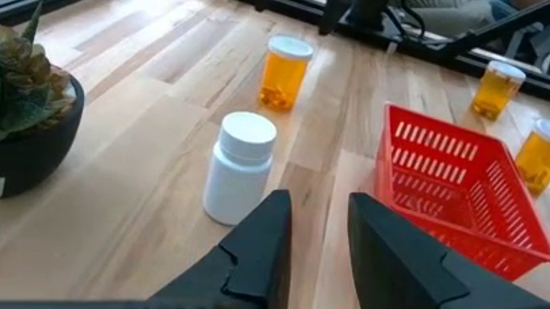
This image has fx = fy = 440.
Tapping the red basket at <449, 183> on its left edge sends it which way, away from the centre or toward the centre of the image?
away from the centre
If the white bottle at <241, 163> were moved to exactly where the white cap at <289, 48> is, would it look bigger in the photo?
no
